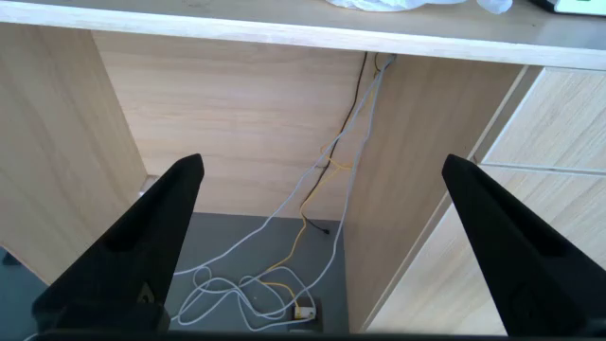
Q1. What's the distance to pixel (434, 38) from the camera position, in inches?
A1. 10.3 in

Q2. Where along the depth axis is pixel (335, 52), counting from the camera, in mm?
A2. 801 mm

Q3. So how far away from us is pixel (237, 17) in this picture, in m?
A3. 0.262 m

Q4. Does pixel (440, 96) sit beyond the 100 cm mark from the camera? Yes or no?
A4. no

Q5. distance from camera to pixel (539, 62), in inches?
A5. 10.9 in

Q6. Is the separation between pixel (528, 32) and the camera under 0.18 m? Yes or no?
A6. no

